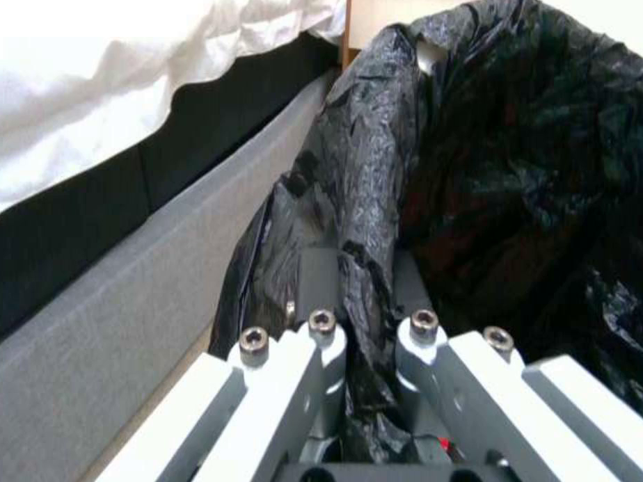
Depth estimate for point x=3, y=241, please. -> It's 26.8 cm away.
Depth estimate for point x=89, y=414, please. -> It's 38.3 cm away.
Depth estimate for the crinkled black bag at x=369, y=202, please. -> It's 10.7 cm away.
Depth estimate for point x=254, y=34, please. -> It's 52.6 cm away.
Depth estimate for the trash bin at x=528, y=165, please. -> It's 18.7 cm away.
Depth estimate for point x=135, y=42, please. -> It's 28.4 cm away.
